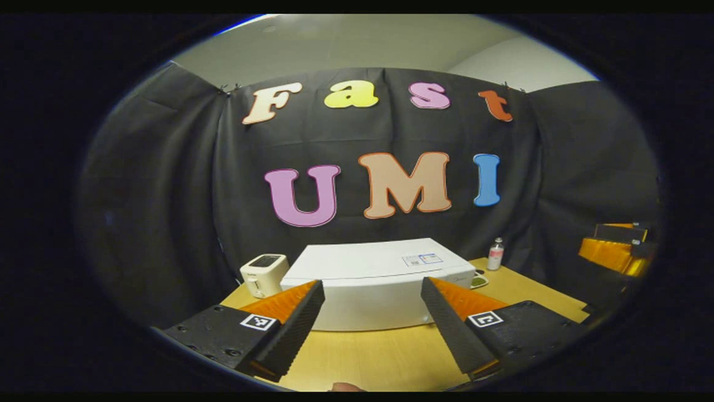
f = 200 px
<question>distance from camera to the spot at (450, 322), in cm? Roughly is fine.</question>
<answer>approx. 7cm</answer>
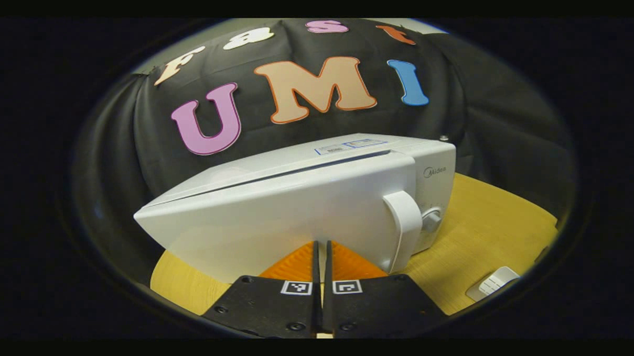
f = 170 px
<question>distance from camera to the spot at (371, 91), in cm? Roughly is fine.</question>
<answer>approx. 49cm</answer>
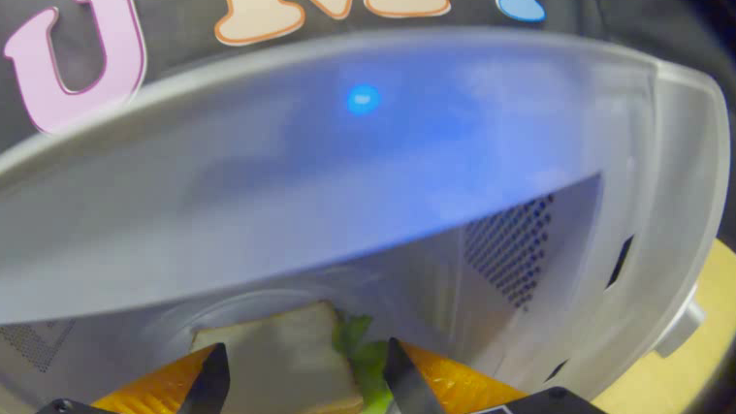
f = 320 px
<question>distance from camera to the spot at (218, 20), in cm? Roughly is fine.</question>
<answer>approx. 31cm</answer>
